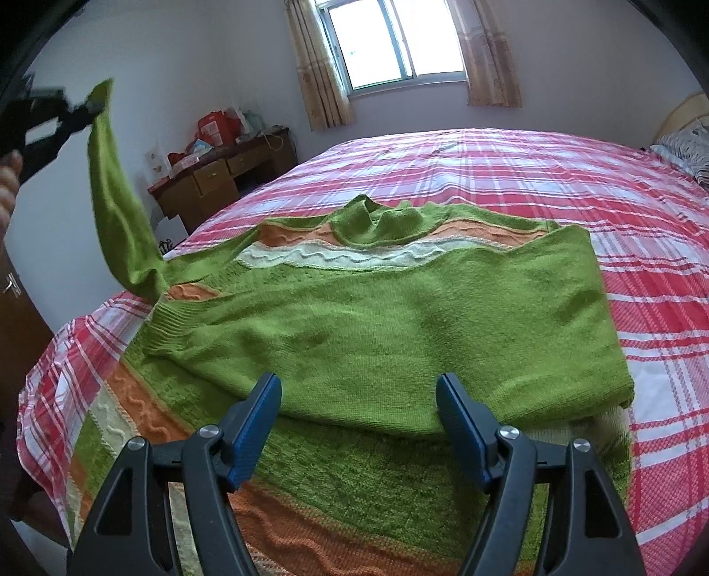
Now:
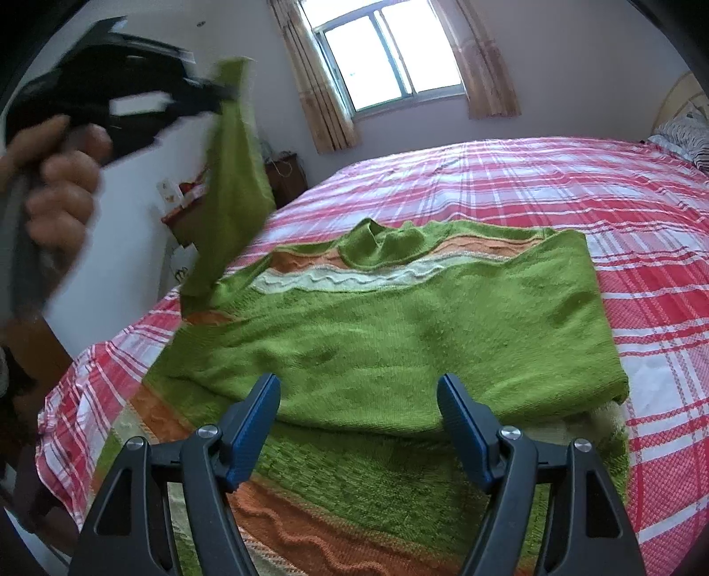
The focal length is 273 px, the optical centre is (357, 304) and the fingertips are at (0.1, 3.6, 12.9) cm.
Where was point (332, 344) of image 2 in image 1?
[324, 326]
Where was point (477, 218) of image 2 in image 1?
[477, 203]
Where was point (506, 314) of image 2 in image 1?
[512, 306]
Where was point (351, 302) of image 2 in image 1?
[345, 282]
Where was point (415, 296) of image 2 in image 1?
[415, 280]
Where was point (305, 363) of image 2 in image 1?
[295, 346]
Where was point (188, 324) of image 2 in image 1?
[168, 298]
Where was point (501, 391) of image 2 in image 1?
[509, 392]
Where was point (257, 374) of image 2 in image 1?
[242, 357]
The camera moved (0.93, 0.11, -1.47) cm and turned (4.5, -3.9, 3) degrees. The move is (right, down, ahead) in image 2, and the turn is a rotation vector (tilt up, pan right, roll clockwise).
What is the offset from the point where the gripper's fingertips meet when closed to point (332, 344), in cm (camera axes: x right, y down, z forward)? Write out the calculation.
Match in image 1: (324, 326)
Lens distortion: too large to triangulate
Estimated depth ≈ 18.1 cm
Right of the camera = (x − centre x) × depth / focal length = (332 − 357) × 18.1 / 273 = -1.7 cm
Down from the camera = (y − centre y) × depth / focal length = (344 − 304) × 18.1 / 273 = 2.7 cm
From the fingertips = (right, down, depth) − fingertips = (-1.7, 2.7, 18.1) − (0.1, 3.6, 12.9) = (-1.8, -0.9, 5.2) cm
Between the fingers? no
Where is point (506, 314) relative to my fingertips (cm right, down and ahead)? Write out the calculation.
Match in image 1: (512, 306)
Lens distortion: large, but it has little effect on this depth
With the camera's turn undone = (512, 306) rotated by (-4.5, 3.9, -3) degrees = (539, 319)
Disparity in x = 539 − 506 = 33 px
Pixels from centre = 539 − 357 = 182 px
Depth = (focal length × move right − pixels from centre × move ahead) / disparity = (273 × 0.93 − 182 × (-1.47)) / 33 = (253.89 − (-267.54)) / 33 = 521.43 / 33 = 15.8 cm
Right of the camera ≈ 9.6 cm
Down from the camera ≈ 0.6 cm
From the fingertips = (right, down, depth) − fingertips = (9.6, 0.6, 15.8) − (0.1, 3.6, 12.9) = (9.5, -3.0, 2.9) cm
Between the fingers? no
